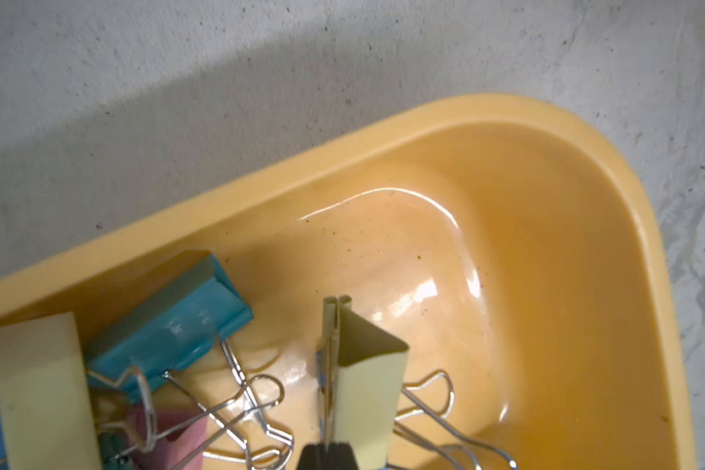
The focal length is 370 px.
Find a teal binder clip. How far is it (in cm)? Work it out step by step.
Position in the image: (198, 311)
Edges: (143, 302), (189, 364)
Size in the image = sqrt((189 - 143)^2 + (364 - 302)^2) = 77 px
True size: about 2.5 cm
Distance from the camera = focal length * true size / size in the image = 370 * 2.5 / 77 = 12.0 cm
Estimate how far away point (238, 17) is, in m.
0.12
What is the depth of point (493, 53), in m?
0.14
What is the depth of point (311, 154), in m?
0.07
